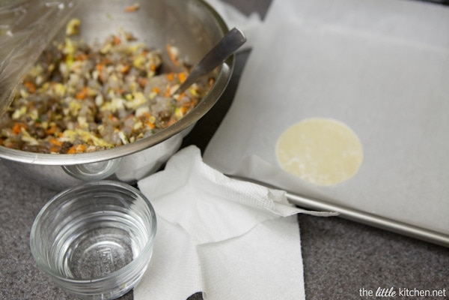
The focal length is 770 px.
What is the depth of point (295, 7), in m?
0.951
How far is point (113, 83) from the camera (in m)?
0.813
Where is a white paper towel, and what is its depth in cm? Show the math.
Location: (219, 235)
Edge pixels: (138, 186), (303, 279)
Span in pixels = √((303 − 138)² + (279 − 186)²) = 189 px
Physical span ≈ 17.3 cm
Depth = focal length × physical span / span in pixels = 770 × 17.3 / 189 = 70.5 cm
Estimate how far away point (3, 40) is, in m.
0.767
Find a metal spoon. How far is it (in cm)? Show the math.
Location: (214, 57)
Edge pixels: (172, 94), (242, 31)
Span in pixels = √((242 − 172)² + (94 − 31)²) = 94 px
Physical span ≈ 9.0 cm
Depth = focal length × physical span / span in pixels = 770 × 9.0 / 94 = 73.7 cm
